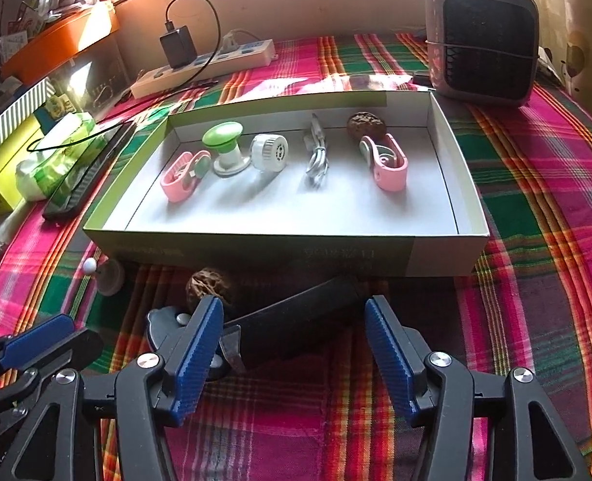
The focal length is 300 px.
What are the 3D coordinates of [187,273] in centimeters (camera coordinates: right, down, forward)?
(-6.7, 2.1, 17.6)

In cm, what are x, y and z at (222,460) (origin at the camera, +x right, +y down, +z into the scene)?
(-3.3, 10.3, 10.8)

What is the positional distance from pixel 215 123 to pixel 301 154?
9.1cm

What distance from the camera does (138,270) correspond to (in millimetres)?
185

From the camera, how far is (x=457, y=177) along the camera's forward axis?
15.8cm

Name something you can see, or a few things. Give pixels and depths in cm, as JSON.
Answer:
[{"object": "loose walnut", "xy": [208, 284], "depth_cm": 13.5}, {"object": "dark heater", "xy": [483, 46], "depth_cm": 18.7}, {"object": "white round cap", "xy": [267, 151], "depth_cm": 19.9}, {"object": "green-topped stopper", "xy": [223, 143], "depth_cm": 20.4}, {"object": "shallow green-sided box", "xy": [439, 260], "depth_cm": 13.2}]

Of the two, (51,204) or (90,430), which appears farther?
(51,204)

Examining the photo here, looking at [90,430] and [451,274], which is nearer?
[90,430]

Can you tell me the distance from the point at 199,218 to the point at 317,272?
0.099m

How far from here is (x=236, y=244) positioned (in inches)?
5.69

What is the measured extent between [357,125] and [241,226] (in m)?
0.111

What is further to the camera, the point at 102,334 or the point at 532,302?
the point at 102,334

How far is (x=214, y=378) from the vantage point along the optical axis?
119 millimetres

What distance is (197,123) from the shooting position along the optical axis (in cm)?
25.4

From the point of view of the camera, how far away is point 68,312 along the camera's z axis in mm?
173

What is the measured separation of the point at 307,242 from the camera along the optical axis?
0.440 ft

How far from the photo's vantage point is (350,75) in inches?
12.11

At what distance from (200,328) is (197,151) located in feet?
0.690
